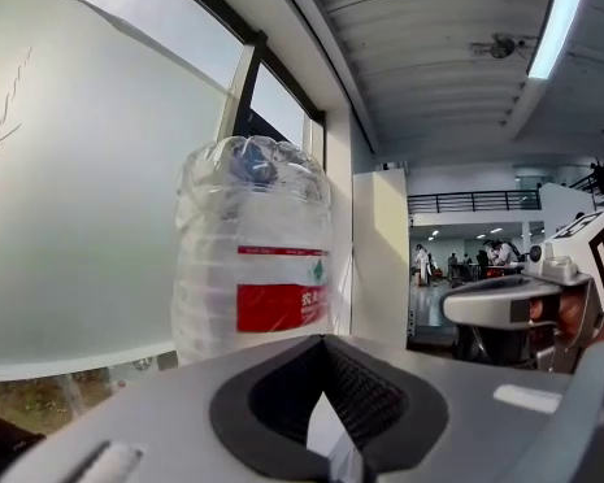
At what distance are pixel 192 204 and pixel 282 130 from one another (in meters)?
1.420

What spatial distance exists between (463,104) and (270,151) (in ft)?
8.730

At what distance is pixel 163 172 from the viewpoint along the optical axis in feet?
2.153

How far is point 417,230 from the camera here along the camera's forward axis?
533.1 cm

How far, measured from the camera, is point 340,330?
144.2cm

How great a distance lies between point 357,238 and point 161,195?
125.3cm

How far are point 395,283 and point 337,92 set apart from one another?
1674mm

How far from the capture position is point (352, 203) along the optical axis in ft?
4.930

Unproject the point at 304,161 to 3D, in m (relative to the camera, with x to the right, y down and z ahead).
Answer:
(0.002, -0.112, 0.264)

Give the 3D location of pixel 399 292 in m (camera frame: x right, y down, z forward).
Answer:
(0.678, 0.365, 1.247)

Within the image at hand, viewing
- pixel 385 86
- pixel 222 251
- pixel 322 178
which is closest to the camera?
pixel 222 251

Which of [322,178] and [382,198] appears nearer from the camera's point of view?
[322,178]

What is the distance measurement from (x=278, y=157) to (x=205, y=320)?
0.217 m

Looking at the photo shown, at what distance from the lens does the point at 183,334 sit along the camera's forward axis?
231 millimetres

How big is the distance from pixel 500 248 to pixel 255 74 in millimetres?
6159

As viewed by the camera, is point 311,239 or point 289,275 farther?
point 311,239

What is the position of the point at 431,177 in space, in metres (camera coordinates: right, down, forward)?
(3.856, -1.965, 4.971)

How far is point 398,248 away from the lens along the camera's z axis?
128.1 centimetres

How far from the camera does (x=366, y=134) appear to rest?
2.186 metres

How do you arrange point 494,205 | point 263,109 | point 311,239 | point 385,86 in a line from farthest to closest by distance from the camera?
1. point 494,205
2. point 385,86
3. point 263,109
4. point 311,239

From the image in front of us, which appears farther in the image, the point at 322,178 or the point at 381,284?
the point at 381,284

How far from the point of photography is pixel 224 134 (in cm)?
84.3

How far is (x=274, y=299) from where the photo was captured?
22.3 centimetres
